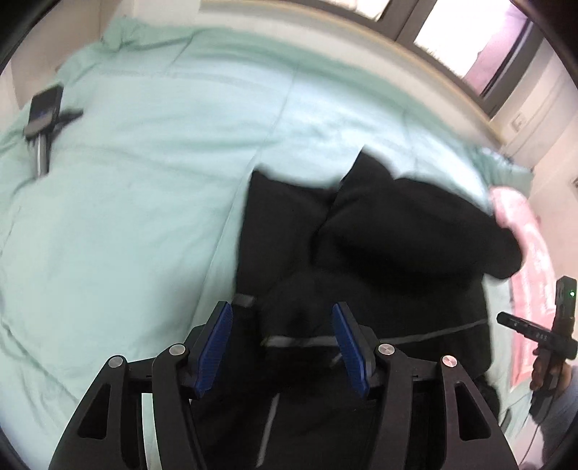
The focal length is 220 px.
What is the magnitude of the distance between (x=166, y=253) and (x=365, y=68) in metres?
0.80

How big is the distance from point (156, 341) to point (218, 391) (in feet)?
0.27

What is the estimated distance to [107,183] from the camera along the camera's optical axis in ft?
0.73

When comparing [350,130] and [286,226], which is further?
[350,130]

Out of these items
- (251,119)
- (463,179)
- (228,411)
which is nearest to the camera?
(228,411)

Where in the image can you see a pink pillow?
(534, 265)

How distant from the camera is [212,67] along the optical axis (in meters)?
0.41

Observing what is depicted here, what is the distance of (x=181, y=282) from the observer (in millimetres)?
217

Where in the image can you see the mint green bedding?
(126, 203)

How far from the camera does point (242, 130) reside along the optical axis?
0.33 m

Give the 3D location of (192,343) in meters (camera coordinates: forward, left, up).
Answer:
(0.079, 0.039, -0.041)

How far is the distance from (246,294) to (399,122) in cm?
64.8

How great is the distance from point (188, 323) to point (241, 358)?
69 mm

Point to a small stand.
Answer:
(43,119)

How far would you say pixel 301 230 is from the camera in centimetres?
25.2

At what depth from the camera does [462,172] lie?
1.803 feet

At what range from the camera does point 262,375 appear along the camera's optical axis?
16.9cm

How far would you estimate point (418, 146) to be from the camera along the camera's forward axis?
0.51 m

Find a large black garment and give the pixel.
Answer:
[379,246]

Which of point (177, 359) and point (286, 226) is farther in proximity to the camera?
point (286, 226)

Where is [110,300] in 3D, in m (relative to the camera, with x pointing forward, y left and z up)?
(0.176, 0.189, -0.061)
